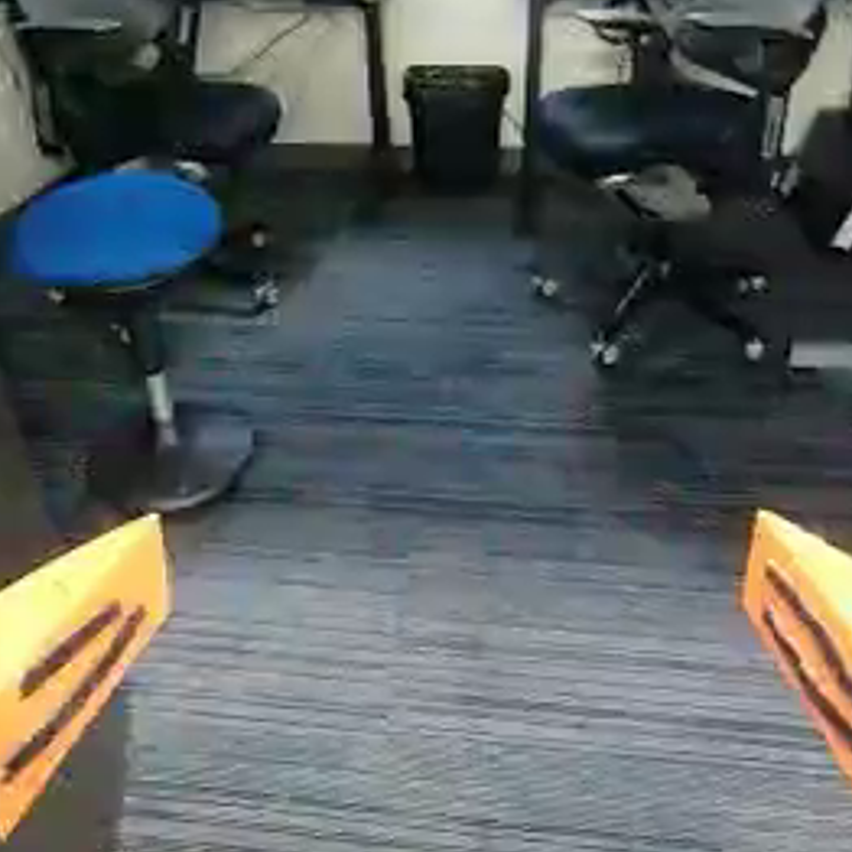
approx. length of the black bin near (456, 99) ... 42 centimeters.
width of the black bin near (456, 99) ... 30 centimeters.
